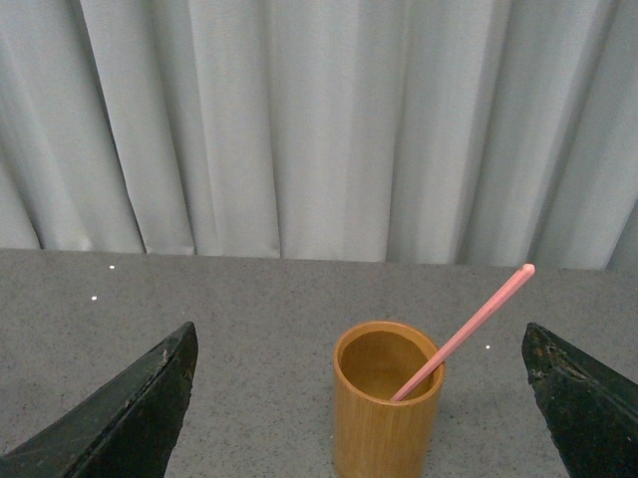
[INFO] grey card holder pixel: No grey card holder in view.
[INFO] the spot at (485, 227) depth (from camera): 64 cm.
[INFO] holder pixel: (386, 413)
